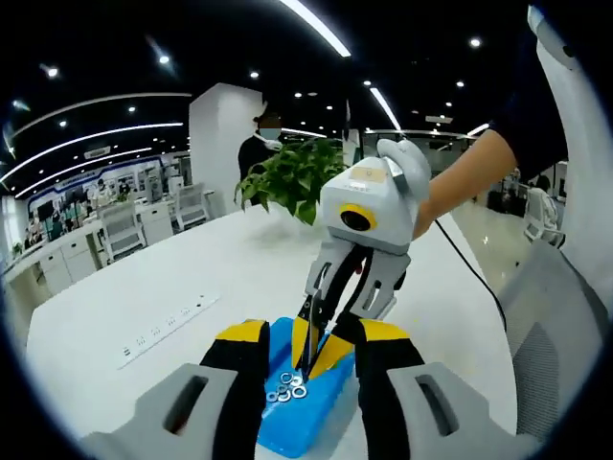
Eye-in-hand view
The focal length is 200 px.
From the lens, the spot at pixel <445, 314> is about 283 mm away.
Relative to the spot at pixel <306, 359>, the washers at pixel <286, 388> is further back by 54 mm.
The distance between the lens and the plant at pixel <292, 182> is 593 mm.
The camera sees the spot at pixel <196, 276> at a depth of 472 mm.
The camera is separated from the spot at pixel <198, 202> by 2547 mm.
